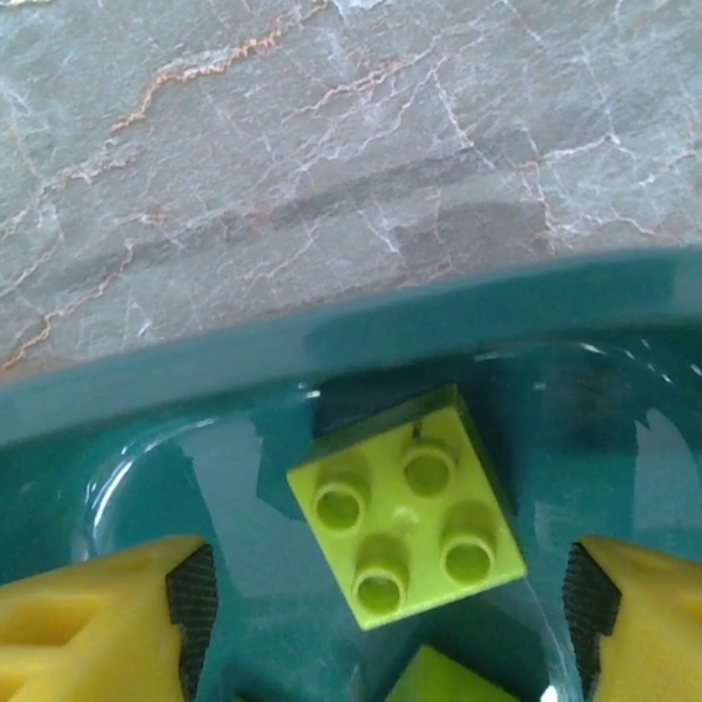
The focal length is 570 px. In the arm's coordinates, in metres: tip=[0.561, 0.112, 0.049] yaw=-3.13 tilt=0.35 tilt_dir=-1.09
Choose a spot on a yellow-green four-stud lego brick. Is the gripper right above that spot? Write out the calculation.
Yellow-green four-stud lego brick: pixel (404, 505)
Where the gripper would land: (392, 554)
Offset right in the image ≈ 0.002 m
Offset up in the image ≈ 0.008 m
Image right, in the arm's axes = (cos(yaw), sin(yaw)) = (cos(-3.13), sin(-3.13)) = (-1.000, -0.012)
Image up, in the arm's axes = (-sin(yaw), cos(yaw)) = (0.012, -1.000)
Move = offset right × image right + offset up × image up = 0.002 × (-1.000, -0.012) + 0.008 × (0.012, -1.000) = (-0.002, -0.008) m
New position = tip + move = (0.561, 0.112) + (-0.002, -0.008) = (0.559, 0.104) m
Length of the move = √((-0.002)² + (-0.008)²) = 0.008 m
Lined up (within 0.02 m)? 0.008 < 0.02, so yes
